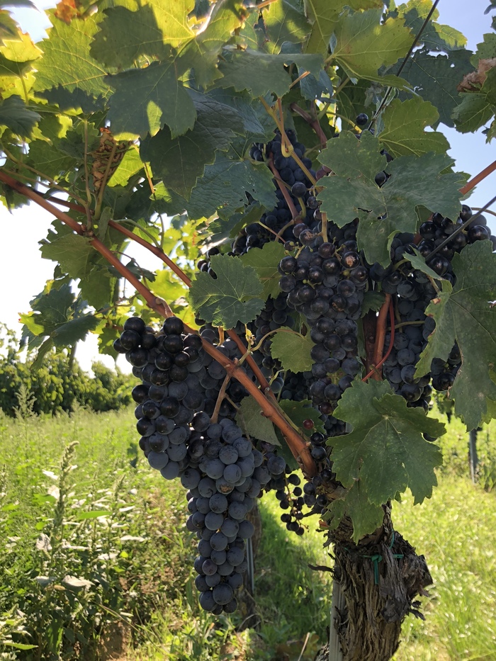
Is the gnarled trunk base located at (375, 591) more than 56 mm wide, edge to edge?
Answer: Yes
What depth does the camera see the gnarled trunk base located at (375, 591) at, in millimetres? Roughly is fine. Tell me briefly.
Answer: About 680 mm.
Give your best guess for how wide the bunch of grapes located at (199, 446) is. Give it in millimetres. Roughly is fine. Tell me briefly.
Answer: Maybe 109 mm.
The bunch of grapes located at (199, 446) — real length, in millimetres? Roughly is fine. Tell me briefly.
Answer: Around 256 mm long.
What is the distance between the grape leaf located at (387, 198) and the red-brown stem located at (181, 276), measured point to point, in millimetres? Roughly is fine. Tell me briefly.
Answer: Just about 181 mm.
